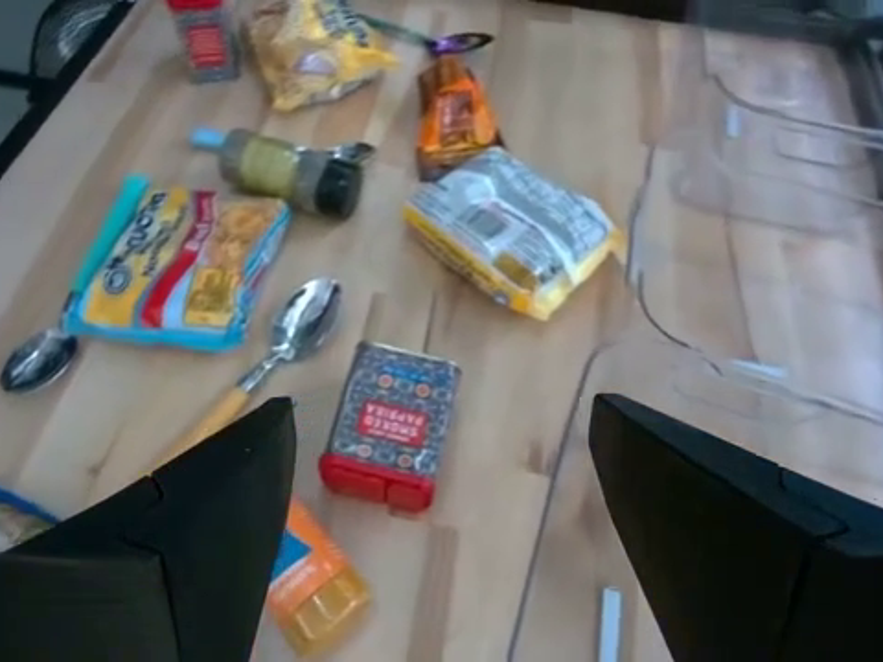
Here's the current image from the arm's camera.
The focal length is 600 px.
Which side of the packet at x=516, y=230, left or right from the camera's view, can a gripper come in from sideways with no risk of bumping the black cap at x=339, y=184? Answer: right
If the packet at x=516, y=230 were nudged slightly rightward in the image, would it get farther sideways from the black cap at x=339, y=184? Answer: yes
